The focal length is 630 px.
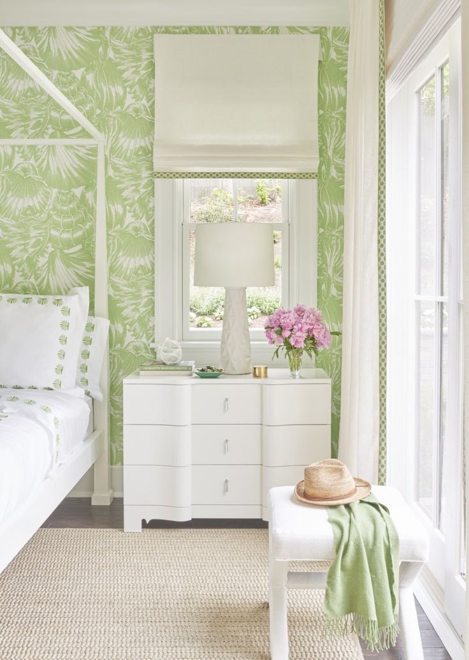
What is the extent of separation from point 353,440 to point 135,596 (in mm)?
1087

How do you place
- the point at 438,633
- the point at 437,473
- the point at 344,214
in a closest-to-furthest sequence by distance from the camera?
the point at 438,633 → the point at 437,473 → the point at 344,214

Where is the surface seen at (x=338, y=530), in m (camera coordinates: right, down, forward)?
(0.30, 0.57, 1.79)

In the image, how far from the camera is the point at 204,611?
2260 millimetres

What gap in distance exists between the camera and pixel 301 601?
2.34m

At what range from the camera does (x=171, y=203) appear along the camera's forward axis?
137 inches

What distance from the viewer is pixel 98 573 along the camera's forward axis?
2576 millimetres

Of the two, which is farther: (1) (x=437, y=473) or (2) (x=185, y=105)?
(2) (x=185, y=105)

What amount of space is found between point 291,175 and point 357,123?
74 cm

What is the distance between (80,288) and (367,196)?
5.28 feet

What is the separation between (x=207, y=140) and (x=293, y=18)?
812 mm

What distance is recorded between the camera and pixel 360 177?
2727 millimetres

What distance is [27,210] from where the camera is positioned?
352 centimetres

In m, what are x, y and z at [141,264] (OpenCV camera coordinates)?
(-0.52, -0.37, 3.52)

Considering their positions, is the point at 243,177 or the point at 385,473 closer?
the point at 385,473

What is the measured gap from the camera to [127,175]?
3.50 m

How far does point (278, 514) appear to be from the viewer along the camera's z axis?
1.91 m

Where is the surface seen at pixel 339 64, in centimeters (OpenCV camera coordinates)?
(58, -146, 346)

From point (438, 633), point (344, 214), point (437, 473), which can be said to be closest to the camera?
point (438, 633)

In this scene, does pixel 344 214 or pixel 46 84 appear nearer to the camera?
pixel 46 84

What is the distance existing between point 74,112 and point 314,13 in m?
1.47

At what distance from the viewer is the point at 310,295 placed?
349 centimetres

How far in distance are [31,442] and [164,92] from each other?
2057 millimetres
